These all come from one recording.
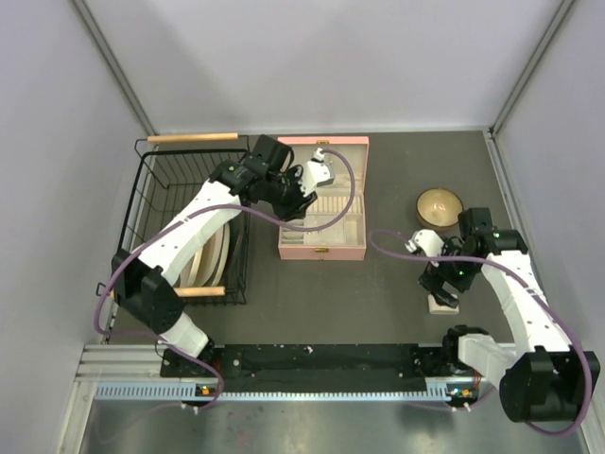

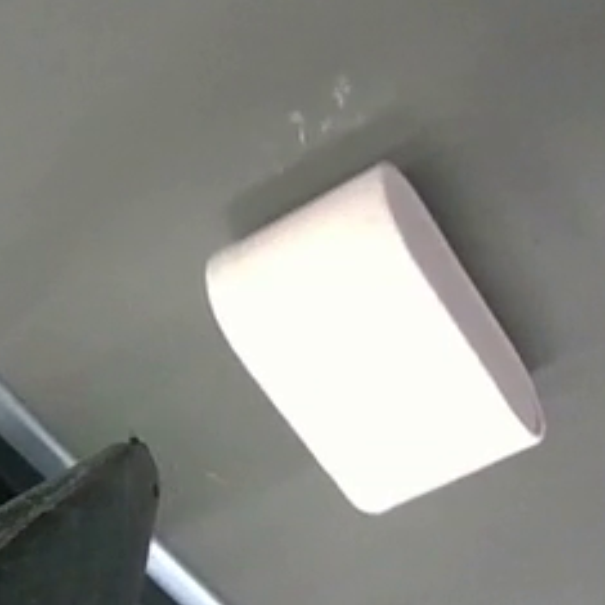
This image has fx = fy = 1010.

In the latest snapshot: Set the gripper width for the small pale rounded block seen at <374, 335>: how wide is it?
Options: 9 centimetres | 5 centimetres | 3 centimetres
5 centimetres
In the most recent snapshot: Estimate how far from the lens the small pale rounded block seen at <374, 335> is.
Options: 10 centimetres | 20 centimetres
20 centimetres
